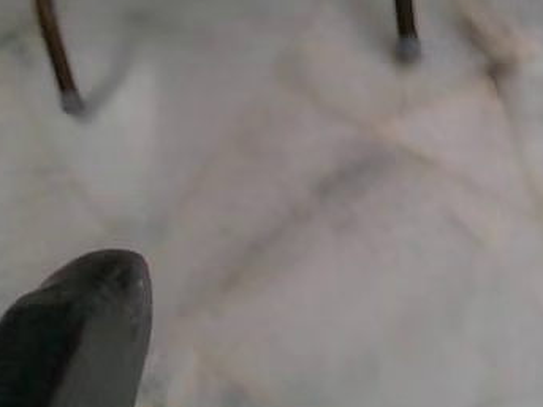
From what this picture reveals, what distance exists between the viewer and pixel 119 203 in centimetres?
76.0

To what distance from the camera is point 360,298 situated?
64.3 centimetres

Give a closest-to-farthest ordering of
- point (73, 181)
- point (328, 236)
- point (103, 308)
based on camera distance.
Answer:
1. point (103, 308)
2. point (328, 236)
3. point (73, 181)

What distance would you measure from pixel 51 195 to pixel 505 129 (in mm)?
535

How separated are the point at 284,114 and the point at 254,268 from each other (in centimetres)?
18.3

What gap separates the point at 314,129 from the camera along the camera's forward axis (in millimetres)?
716

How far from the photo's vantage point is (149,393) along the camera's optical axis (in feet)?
2.195

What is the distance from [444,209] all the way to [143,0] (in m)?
0.483

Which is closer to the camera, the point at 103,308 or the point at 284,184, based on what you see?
the point at 103,308

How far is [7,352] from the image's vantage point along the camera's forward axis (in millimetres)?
67

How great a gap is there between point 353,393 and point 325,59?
377mm

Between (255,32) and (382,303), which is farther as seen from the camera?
(255,32)

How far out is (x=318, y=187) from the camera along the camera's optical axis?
0.690 metres

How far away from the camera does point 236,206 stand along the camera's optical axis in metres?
0.710

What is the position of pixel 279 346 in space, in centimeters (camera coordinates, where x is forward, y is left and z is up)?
(64.9, -0.7, -14.8)

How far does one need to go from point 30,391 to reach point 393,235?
2.004 feet

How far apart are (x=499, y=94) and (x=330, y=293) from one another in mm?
275

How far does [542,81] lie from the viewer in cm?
66.1

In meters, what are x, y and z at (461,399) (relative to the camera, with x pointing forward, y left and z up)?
(0.594, -0.181, -0.189)

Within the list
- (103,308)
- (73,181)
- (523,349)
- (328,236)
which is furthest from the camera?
(73,181)

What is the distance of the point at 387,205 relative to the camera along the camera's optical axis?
2.178 ft

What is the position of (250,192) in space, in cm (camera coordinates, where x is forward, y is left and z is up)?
(71.1, 2.4, 1.0)

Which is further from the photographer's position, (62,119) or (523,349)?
(62,119)
